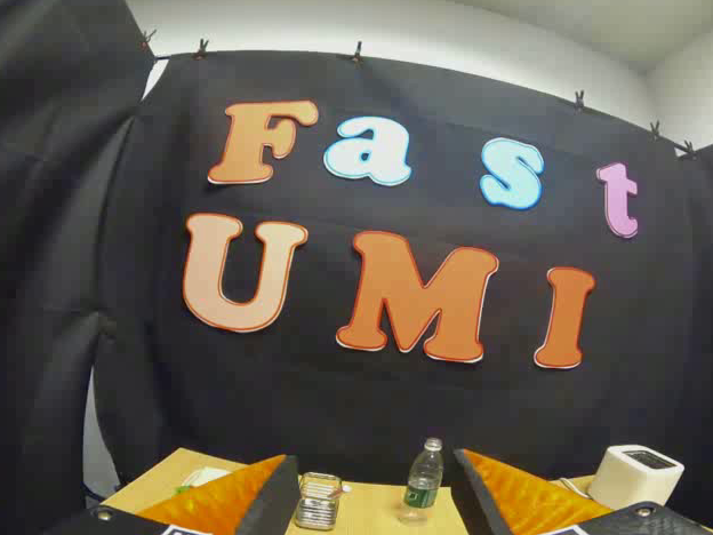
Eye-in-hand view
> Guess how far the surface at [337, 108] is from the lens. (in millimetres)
about 934 mm
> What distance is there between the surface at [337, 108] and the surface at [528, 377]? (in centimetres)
about 97.8 cm
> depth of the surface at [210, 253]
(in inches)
about 35.3 in
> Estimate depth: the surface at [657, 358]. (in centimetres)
about 82.7 cm
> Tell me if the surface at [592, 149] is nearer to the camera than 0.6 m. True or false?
false
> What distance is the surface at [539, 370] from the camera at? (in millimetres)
about 841 mm
